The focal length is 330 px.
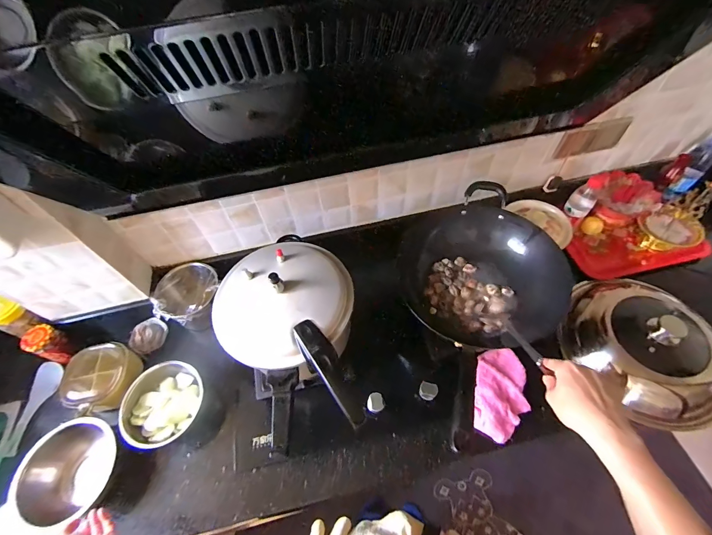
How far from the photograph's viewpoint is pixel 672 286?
110.5cm

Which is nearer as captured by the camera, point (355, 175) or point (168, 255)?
point (355, 175)

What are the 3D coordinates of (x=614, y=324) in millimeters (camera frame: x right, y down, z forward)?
(605, 134, 770)

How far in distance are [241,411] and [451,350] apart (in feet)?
1.650

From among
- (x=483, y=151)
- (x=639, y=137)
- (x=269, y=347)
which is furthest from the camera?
(x=639, y=137)

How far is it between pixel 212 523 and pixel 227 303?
43.0 cm

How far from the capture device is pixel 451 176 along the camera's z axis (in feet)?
2.740

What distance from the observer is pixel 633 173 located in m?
0.956

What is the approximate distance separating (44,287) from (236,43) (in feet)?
2.483

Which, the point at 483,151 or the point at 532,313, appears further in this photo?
the point at 483,151

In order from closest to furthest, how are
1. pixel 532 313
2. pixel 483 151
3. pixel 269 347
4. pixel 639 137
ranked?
pixel 269 347
pixel 532 313
pixel 483 151
pixel 639 137

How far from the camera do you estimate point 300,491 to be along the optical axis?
65.7 cm

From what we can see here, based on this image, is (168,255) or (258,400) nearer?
(258,400)

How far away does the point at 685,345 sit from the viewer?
2.295 feet

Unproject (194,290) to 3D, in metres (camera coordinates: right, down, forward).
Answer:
(-0.430, 0.062, 0.864)

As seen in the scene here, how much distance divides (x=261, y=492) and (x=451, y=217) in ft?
2.483

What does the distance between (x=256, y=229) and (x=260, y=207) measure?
76 mm

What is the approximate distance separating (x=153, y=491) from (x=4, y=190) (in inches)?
24.46

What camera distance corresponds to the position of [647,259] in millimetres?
953

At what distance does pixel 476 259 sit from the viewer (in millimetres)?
815

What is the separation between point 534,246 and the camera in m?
0.748

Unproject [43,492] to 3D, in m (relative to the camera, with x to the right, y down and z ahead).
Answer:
(-0.605, 0.436, 0.625)

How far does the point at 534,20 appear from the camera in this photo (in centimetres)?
47.1
